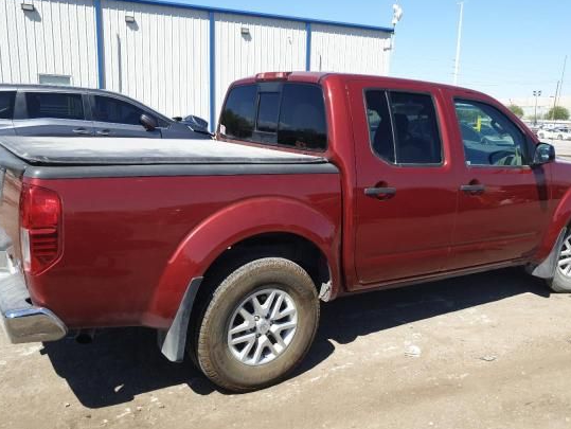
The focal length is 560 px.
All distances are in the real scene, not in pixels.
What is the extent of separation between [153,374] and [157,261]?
104cm

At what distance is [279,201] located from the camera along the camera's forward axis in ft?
10.7

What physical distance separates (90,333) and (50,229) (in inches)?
26.6

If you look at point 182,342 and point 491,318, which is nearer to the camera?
point 182,342

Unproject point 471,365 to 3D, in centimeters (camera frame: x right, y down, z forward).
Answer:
(128, 104, 382)

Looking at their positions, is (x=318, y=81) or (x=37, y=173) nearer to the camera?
(x=37, y=173)

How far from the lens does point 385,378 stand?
11.8 feet

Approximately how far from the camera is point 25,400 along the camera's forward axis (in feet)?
10.6

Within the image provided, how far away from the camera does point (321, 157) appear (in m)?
3.65

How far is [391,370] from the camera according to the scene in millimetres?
3717

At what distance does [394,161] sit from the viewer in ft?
12.6

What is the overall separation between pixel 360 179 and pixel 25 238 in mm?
1987

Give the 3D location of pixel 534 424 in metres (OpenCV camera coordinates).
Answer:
(1.40, 1.18, 3.11)

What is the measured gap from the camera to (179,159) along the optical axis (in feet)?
9.92

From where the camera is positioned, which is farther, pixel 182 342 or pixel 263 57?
pixel 263 57

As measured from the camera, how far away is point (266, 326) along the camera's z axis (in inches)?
133

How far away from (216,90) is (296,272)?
51.4 feet

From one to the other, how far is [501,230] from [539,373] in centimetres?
121

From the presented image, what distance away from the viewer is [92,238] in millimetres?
2744

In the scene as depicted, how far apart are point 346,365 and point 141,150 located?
193cm

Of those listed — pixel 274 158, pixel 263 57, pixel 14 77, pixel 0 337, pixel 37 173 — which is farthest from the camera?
pixel 263 57

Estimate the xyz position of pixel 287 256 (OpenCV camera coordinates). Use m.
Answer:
(0.01, 0.27, 3.54)

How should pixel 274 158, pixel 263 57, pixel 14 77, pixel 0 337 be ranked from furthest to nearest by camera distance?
pixel 263 57 > pixel 14 77 > pixel 0 337 > pixel 274 158
